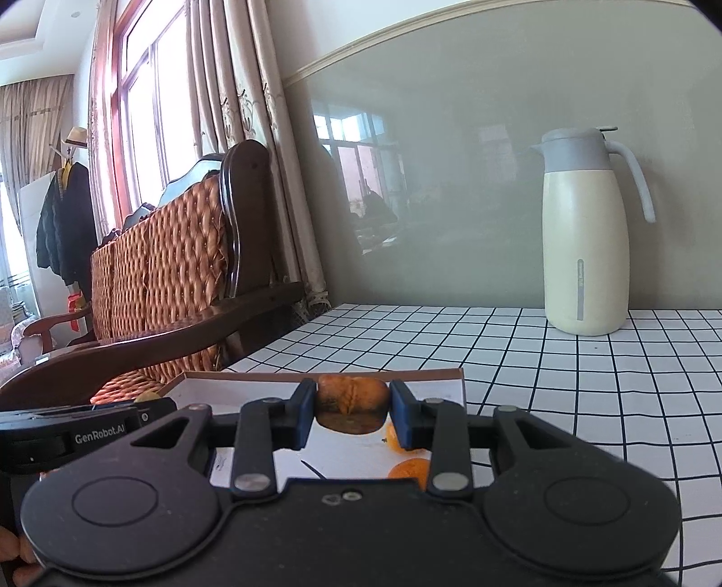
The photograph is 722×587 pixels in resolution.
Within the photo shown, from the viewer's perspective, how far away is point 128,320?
3.481 ft

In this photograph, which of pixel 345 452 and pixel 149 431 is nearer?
pixel 149 431

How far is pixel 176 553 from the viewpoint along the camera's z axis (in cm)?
3.5

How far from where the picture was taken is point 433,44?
472 mm

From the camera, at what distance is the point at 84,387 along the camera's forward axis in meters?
0.351

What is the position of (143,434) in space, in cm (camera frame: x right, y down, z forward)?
(-5.4, 3.2, 6.9)

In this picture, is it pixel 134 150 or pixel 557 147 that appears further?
pixel 134 150

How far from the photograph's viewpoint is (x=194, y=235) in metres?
0.719

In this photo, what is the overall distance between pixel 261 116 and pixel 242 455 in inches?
31.33

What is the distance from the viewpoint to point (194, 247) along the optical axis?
28.37 inches

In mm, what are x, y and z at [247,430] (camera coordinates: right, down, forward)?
(-26, 30, 76)

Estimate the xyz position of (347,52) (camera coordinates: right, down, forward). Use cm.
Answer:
(-1.6, -54.5, 56.9)

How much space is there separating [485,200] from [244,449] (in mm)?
571

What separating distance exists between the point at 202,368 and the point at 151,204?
2.431ft

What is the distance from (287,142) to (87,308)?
191.5 cm

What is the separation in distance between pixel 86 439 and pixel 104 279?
1.591m

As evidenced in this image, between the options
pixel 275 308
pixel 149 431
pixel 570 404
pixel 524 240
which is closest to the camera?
pixel 149 431

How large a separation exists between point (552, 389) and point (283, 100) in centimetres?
76.0

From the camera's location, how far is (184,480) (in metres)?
0.052

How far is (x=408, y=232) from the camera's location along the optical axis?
0.640 m

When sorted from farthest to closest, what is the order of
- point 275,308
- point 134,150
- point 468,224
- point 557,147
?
point 134,150
point 275,308
point 468,224
point 557,147

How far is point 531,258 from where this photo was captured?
0.516 metres
